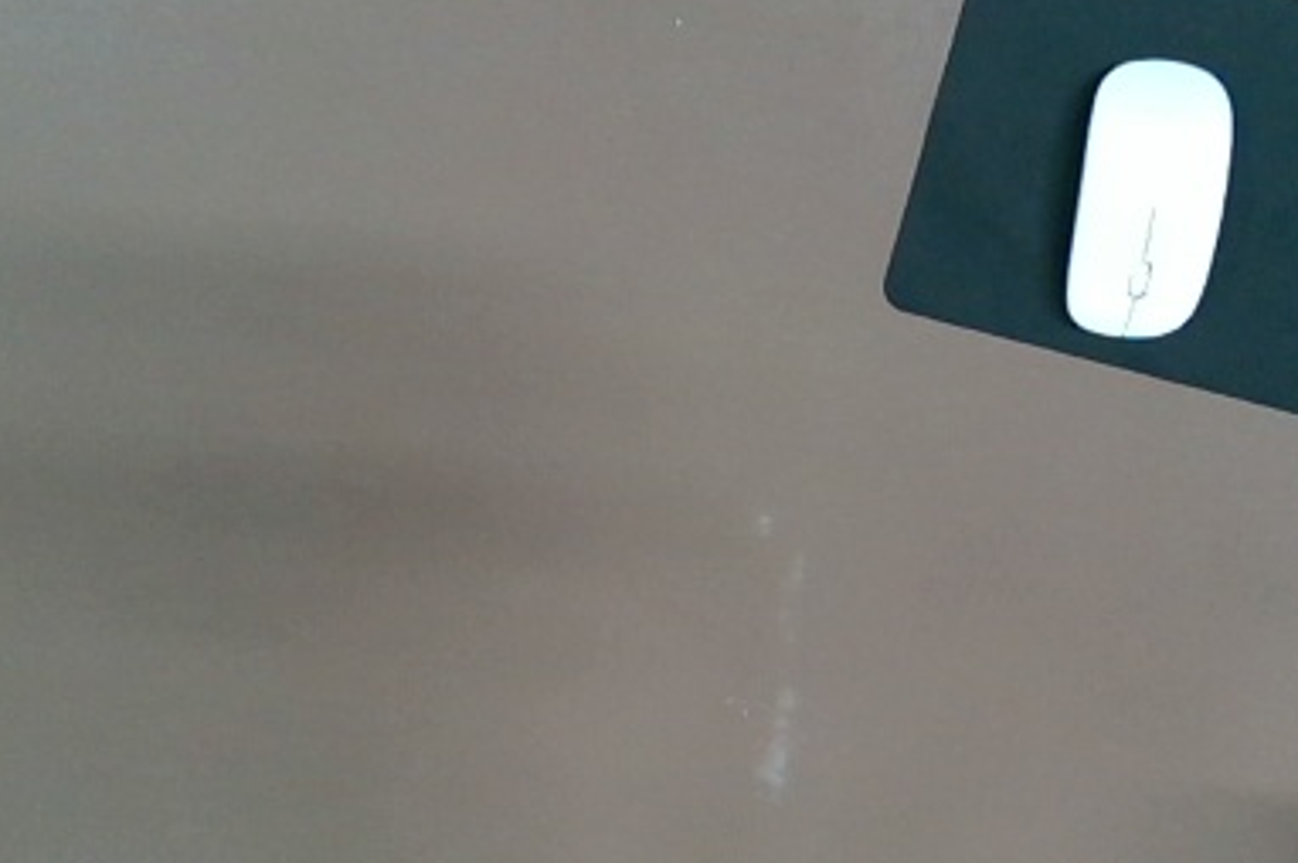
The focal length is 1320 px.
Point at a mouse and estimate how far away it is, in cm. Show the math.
Position in the image: (1160, 124)
Edges: (1132, 336), (1170, 64)
Size in pixels = √((1170 − 1132)² + (336 − 64)²) = 275 px
Physical size ≈ 11.0 cm
Distance = focal length × physical size ÷ size in pixels = 1320 × 11.0 ÷ 275 = 52.8 cm
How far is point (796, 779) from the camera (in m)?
0.622
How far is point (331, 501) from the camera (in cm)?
58.4
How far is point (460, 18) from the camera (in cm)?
52.8
